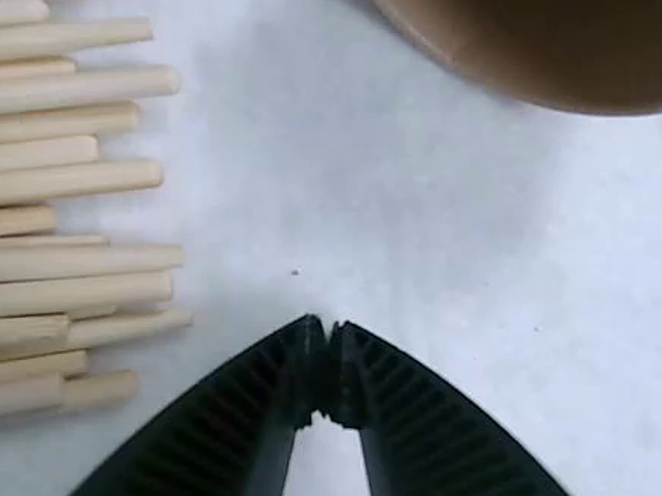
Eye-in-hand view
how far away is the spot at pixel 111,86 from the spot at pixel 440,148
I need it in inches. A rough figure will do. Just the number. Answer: 3
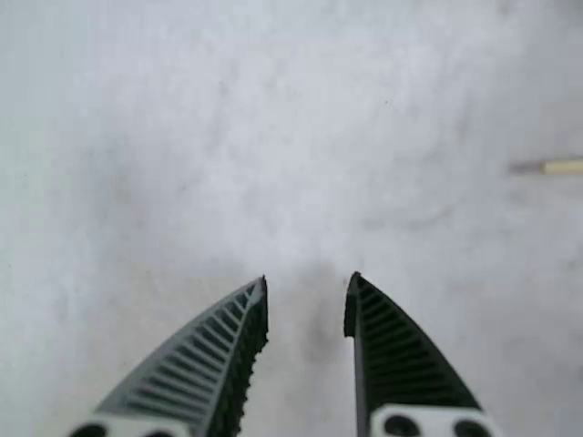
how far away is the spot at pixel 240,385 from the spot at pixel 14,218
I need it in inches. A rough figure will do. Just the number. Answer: 6
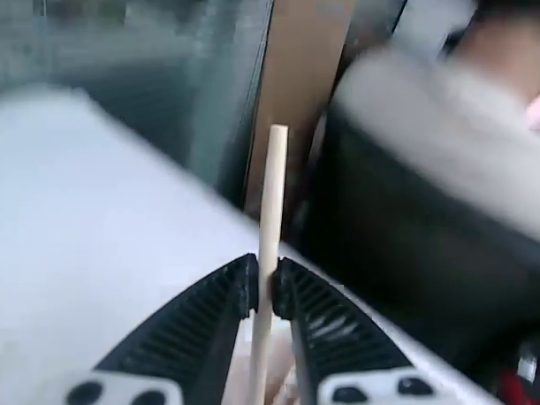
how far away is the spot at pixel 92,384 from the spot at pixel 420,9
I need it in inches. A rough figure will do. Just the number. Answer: 83
